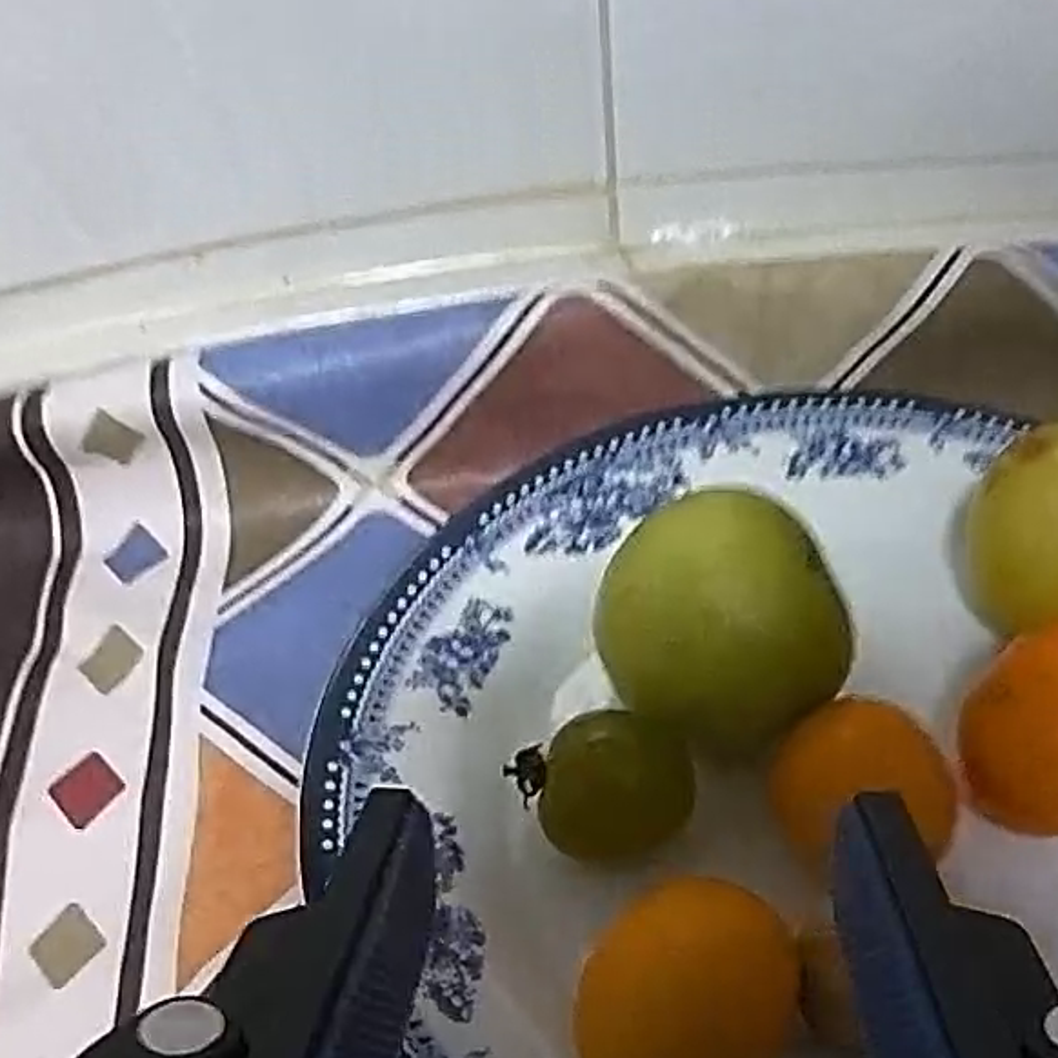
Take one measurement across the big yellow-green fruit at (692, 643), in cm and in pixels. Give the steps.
True size ≈ 4.5 cm
Edges: (621, 699), (817, 546)
Apparent size = √((817 − 621)² + (699 − 546)²) = 249 px
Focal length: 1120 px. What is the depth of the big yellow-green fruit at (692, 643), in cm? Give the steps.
Distance from the camera = focal length × true size ÷ apparent size = 1120 × 4.5 ÷ 249 = 20.2 cm
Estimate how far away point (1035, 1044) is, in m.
0.073
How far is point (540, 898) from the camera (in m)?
0.191
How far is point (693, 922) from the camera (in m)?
0.162
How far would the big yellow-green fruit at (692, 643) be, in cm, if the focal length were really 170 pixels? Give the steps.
Distance from the camera = focal length × true size ÷ apparent size = 170 × 4.5 ÷ 249 = 3.1 cm
